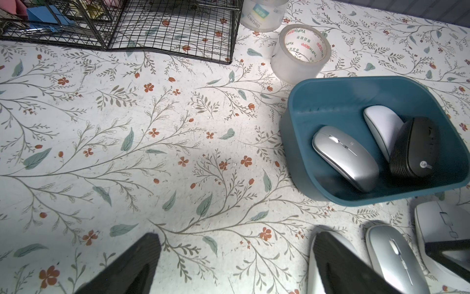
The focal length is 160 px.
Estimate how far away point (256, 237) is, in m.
0.215
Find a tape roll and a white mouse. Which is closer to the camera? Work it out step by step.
Tape roll: at (302, 50), depth ≈ 33.4 cm
White mouse: at (384, 123), depth ≈ 27.7 cm
Depths: 27.7 < 33.4
Closer to the camera: white mouse
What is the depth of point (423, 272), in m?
0.225
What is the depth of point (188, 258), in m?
0.198
